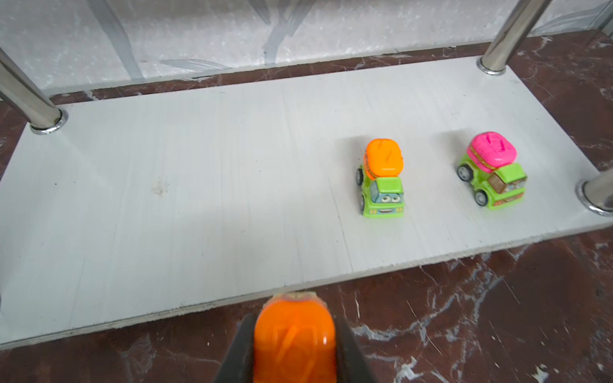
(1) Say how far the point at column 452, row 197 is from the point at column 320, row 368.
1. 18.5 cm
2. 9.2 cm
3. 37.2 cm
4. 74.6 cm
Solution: 1
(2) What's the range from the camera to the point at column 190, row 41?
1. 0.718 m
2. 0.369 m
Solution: 2
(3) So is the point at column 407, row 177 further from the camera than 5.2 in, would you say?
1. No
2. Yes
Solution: 2
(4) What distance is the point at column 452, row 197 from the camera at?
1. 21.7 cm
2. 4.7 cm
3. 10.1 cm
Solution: 1
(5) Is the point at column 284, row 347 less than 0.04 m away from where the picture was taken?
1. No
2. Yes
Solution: 1
